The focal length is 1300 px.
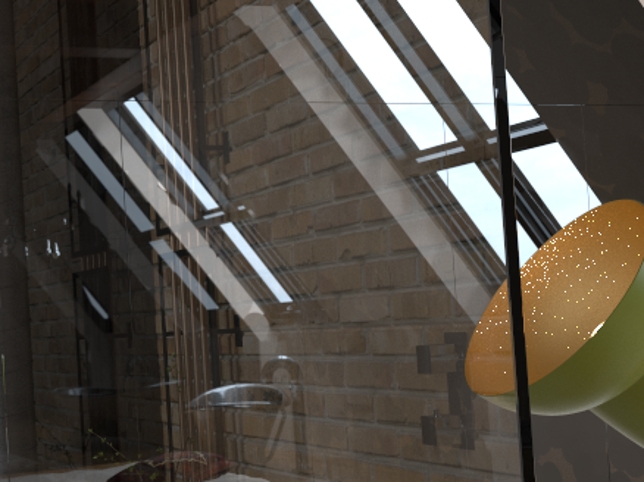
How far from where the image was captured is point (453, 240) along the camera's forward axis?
0.83 metres

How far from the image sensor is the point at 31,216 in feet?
6.01

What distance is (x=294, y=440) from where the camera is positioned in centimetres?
106

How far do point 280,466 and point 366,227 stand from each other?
10.2 inches

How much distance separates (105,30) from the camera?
1.49 m

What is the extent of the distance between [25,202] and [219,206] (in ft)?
2.47

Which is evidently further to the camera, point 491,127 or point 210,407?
point 210,407

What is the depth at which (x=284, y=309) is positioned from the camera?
3.50ft

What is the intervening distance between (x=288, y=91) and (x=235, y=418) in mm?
309

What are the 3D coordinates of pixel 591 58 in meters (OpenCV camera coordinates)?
(1.12, -0.76, 5.49)

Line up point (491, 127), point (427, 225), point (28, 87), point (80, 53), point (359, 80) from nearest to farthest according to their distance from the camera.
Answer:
point (491, 127)
point (427, 225)
point (359, 80)
point (80, 53)
point (28, 87)

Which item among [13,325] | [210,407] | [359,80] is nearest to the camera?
[359,80]

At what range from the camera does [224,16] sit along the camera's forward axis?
116 centimetres

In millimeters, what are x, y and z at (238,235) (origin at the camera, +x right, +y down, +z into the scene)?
(-73, -5, 1149)

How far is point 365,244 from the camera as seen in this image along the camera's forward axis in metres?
0.94

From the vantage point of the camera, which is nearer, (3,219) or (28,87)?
(28,87)

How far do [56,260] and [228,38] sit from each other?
0.66 m

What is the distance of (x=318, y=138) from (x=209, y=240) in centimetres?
25

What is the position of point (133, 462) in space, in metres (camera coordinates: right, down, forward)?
(-0.21, 0.25, 1.45)

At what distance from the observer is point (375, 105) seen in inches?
36.1

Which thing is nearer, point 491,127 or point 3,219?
point 491,127

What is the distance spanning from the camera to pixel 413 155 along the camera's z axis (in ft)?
2.86

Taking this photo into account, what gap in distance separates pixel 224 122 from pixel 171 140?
0.14 metres
